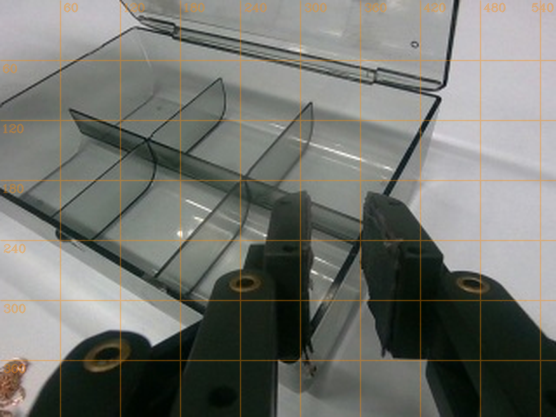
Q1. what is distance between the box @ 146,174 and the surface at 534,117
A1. 21.5 cm

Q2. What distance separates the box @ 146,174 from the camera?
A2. 19.3 cm

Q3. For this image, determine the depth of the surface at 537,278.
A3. 14.4 cm

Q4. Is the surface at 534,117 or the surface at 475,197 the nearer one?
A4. the surface at 475,197

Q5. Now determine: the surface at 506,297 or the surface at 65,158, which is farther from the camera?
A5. the surface at 65,158

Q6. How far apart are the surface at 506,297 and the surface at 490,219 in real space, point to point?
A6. 11.6 cm

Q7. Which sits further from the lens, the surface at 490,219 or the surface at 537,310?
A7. the surface at 490,219

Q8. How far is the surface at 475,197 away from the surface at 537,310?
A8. 5.8 cm

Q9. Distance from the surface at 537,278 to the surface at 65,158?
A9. 24.1 cm

